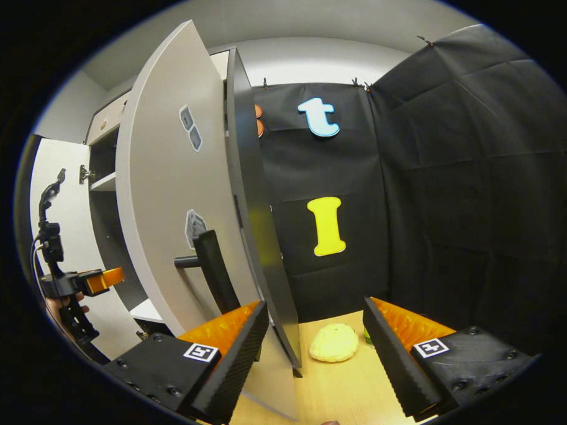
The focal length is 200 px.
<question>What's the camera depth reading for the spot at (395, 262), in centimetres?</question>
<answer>97.6</answer>
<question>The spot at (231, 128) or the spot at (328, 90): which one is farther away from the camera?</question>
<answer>spot at (328, 90)</answer>
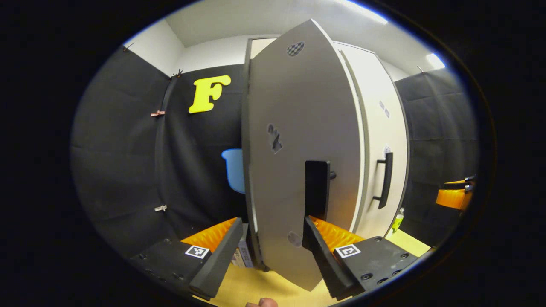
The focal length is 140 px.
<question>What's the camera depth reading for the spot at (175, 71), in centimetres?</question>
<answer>71.7</answer>
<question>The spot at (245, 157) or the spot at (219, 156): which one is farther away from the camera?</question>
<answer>spot at (219, 156)</answer>
